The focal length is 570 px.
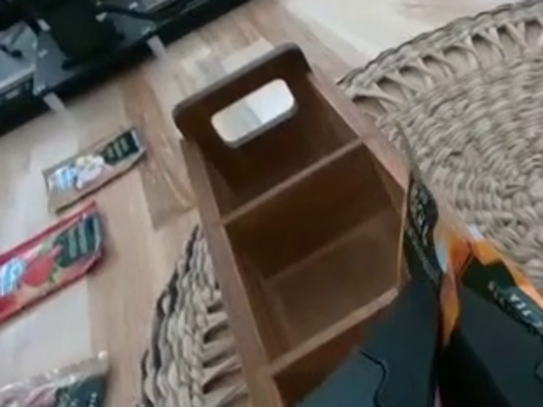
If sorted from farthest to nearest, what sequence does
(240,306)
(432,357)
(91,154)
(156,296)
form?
(91,154)
(156,296)
(240,306)
(432,357)

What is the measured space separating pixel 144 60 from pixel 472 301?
529 mm

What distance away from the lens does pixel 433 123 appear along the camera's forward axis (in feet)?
0.960

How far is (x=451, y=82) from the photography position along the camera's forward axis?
0.313m

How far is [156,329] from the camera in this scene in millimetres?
277

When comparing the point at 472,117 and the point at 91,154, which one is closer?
the point at 472,117

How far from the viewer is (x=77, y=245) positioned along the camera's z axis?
36.6 cm

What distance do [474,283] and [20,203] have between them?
1.317 feet

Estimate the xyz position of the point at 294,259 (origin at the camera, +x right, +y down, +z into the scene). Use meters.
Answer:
(0.010, 0.023, 0.236)

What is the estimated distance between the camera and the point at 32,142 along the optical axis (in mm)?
539

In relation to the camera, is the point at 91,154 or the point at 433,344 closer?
the point at 433,344

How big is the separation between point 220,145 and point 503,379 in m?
0.236

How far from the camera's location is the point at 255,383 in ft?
0.529

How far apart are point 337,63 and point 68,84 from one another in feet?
0.926

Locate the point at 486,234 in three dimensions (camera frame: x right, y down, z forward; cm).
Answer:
(8.8, 1.3, 22.1)

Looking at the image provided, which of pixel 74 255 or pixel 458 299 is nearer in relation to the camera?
pixel 458 299

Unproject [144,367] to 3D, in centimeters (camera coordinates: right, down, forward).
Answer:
(-5.4, 7.2, 26.3)

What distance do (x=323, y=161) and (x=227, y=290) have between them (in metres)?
0.063

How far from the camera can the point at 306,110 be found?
287 mm

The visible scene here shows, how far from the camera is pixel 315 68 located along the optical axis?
0.284 meters

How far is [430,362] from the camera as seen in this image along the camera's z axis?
0.230 feet

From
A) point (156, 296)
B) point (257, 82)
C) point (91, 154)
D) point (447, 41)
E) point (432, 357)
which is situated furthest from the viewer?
point (91, 154)

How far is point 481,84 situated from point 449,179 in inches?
3.01
